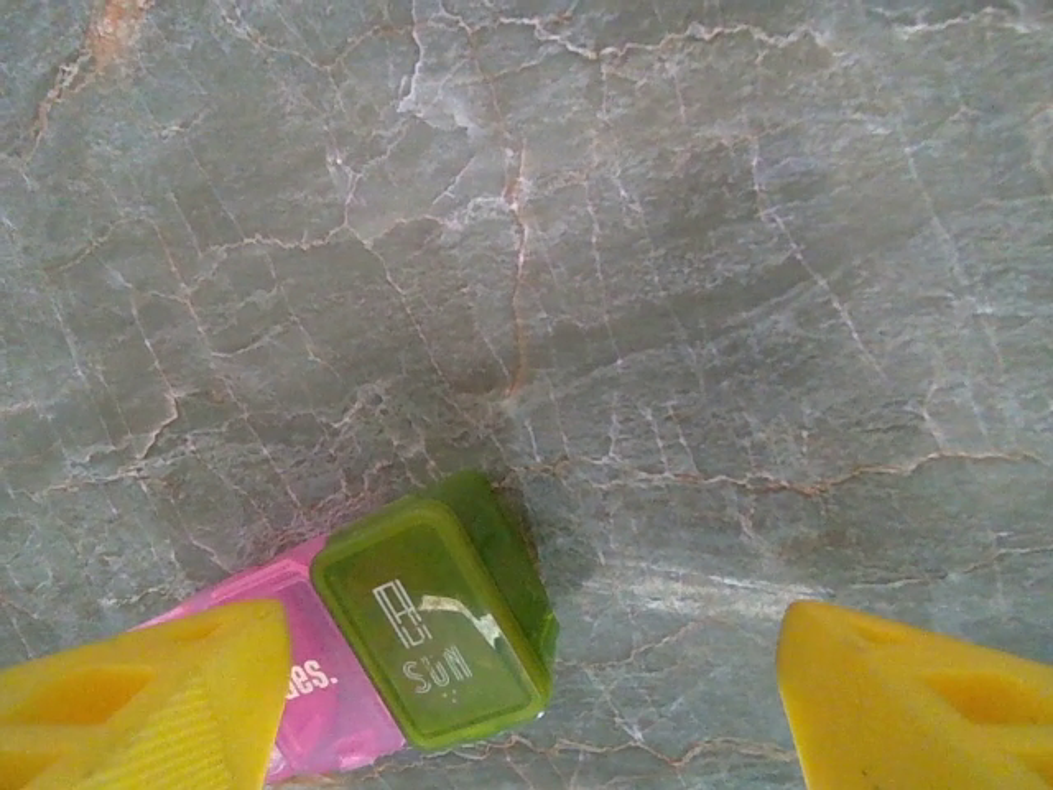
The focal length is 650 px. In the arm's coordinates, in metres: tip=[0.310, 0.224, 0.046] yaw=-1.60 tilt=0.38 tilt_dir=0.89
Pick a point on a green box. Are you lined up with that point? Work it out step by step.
Green box: pixel (430, 585)
Where the gripper would land: (581, 545)
Gap right in the image ≈ -0.019 m
Gap up in the image ≈ 0.002 m
Image right, in the arm's axes = (cos(yaw), sin(yaw)) = (cos(-1.60), sin(-1.60)) = (-0.029, -1.000)
Image up, in the arm's axes = (-sin(yaw), cos(yaw)) = (1.000, -0.029)
Move = gap right * image right + gap up * image up = -0.019 * (-0.029, -1.000) + 0.002 * (1.000, -0.029) = (0.003, 0.019) m
New position = tip + move = (0.310, 0.224) + (0.003, 0.019) = (0.313, 0.243) m
Distance to move = sqrt(0.003^2 + 0.019^2) = 0.019 m
Lined up (within 0.02 m)? 0.019 < 0.02, so yes
